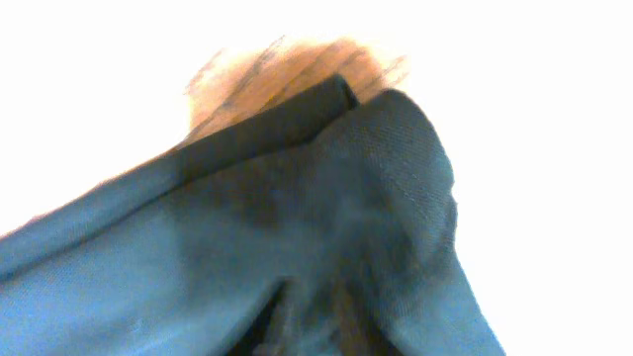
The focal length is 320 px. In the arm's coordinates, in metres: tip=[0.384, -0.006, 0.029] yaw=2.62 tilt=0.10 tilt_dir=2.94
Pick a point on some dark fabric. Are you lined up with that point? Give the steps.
Dark fabric: at (302, 202)
Where the gripper would land: (306, 239)
Error right in the picture ~ -0.001 m
Error up in the picture ~ 0.016 m
Picture right, in the arm's axes = (cos(yaw), sin(yaw)) = (cos(2.62), sin(2.62)) = (-0.867, 0.498)
Picture up, in the arm's axes = (-sin(yaw), cos(yaw)) = (-0.498, -0.867)
Move = error right * picture right + error up * picture up = -0.001 * (-0.867, 0.498) + 0.016 * (-0.498, -0.867) = (-0.007, -0.014) m
New position = tip + move = (0.384, -0.006) + (-0.007, -0.014) = (0.377, -0.020) m
Distance to move = sqrt((-0.007)**2 + (-0.014)**2) = 0.016 m
Lined up (within 0.02 m)? 0.016 < 0.02, so yes
